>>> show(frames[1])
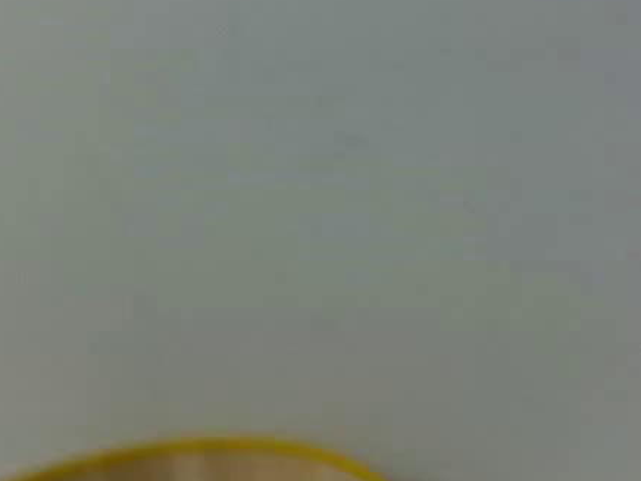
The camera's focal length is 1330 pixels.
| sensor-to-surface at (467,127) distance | 54 cm |
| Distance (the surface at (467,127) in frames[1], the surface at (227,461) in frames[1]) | 17 cm |
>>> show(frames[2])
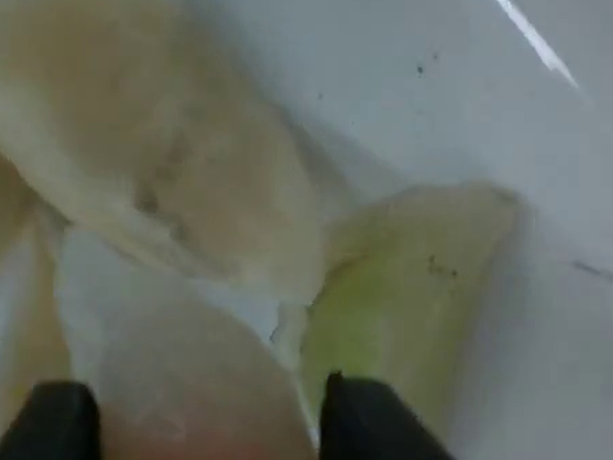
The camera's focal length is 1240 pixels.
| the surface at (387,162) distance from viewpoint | 17 cm |
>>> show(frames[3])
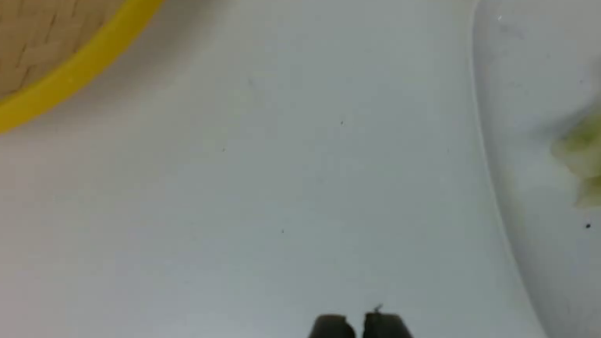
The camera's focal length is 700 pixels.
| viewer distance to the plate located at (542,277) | 37 cm |
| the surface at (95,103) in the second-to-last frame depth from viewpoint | 16 cm |
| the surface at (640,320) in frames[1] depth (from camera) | 56 cm |
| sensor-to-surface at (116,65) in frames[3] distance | 42 cm |
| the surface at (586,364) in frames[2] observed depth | 17 cm |
